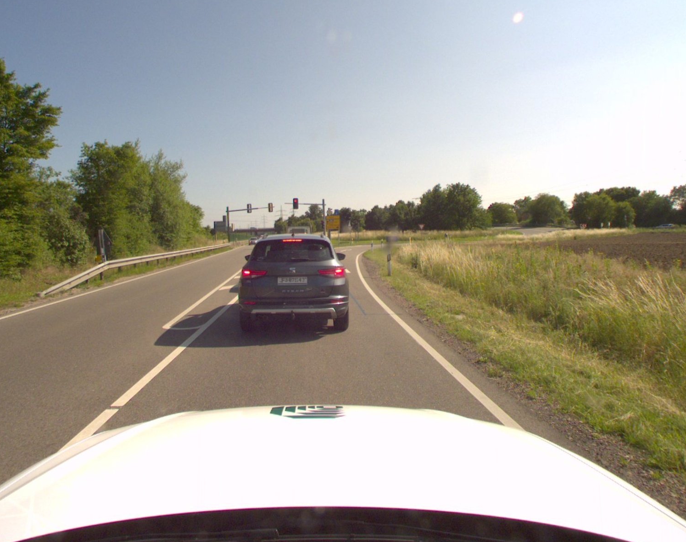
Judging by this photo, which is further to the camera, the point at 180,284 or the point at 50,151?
the point at 50,151

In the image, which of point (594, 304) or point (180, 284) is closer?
point (594, 304)

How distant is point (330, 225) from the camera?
55687mm

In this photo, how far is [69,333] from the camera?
709 cm

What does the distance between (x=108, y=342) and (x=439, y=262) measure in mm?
12712

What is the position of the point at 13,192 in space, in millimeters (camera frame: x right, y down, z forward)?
(-11446, -2646, 14174)

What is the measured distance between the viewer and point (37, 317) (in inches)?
340

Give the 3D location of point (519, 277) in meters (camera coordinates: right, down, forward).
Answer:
(4.10, 0.13, 11.10)

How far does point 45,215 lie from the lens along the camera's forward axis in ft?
50.5

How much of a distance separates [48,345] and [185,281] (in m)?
9.50

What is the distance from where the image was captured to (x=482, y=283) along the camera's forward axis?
1209 cm

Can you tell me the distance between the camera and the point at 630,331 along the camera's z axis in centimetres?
667

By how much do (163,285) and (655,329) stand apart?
42.0 feet

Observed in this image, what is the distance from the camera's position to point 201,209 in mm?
56432

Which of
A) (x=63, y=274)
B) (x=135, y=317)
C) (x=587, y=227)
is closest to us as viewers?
(x=135, y=317)

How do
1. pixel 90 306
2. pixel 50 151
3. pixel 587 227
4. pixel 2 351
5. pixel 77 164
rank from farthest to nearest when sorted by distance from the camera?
pixel 587 227, pixel 77 164, pixel 50 151, pixel 90 306, pixel 2 351

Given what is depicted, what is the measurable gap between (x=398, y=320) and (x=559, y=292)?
10.8 ft

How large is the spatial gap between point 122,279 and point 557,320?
1490 centimetres

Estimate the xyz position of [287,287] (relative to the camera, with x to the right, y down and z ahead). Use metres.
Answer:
(-0.88, 0.24, 6.72)

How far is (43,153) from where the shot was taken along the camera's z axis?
1571 cm

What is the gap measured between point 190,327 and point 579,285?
25.6ft

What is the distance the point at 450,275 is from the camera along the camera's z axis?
15057mm
